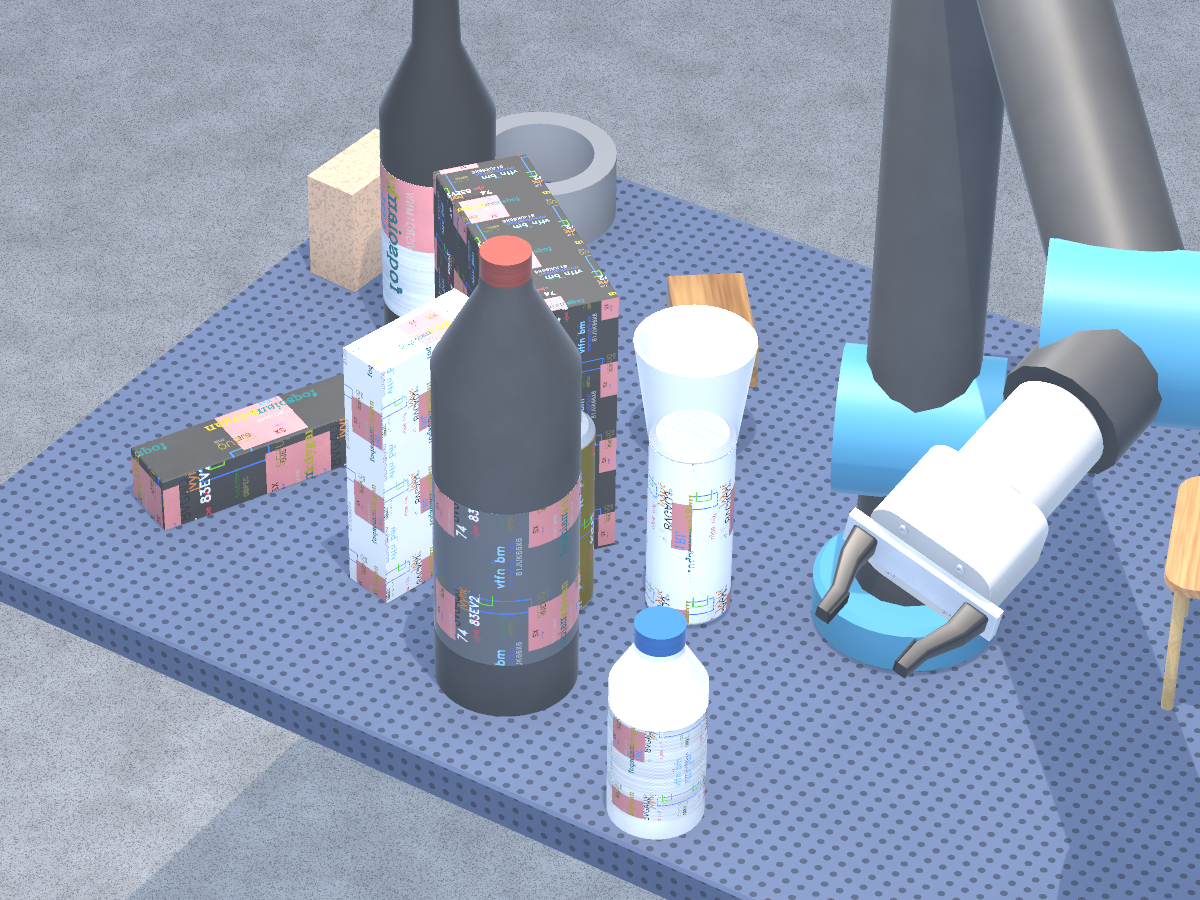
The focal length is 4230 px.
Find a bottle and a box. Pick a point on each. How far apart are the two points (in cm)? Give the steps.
Bottle: at (657, 730), depth ≈ 241.7 cm
Box: at (347, 215), depth ≈ 286.9 cm
Offset across the image ≈ 37.9 cm
Depth offset = 286.9 - 241.7 = 45.2 cm
Straight-line distance = √(offset across the image² + depth offset²) = √(37.9² + 45.2²) = 59.0 cm
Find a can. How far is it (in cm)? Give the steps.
Location: (690, 514)
Opposite edges: (647, 515), (732, 519)
Size in pixels = √((732 - 647)² + (519 - 515)²) = 85 px
True size ≈ 5.2 cm
Depth = focal length × true size / size in pixels = 4230 × 5.2 / 85 = 258.8 cm
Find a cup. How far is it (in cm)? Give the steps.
Location: (695, 362)
Opposite edges: (638, 371), (751, 372)
Size in pixels = √((751 - 638)² + (372 - 371)²) = 113 px
True size ≈ 7.2 cm
Depth = focal length × true size / size in pixels = 4230 × 7.2 / 113 = 269.5 cm
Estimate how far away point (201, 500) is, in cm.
269.6
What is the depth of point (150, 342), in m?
4.215
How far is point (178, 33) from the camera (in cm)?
468.0
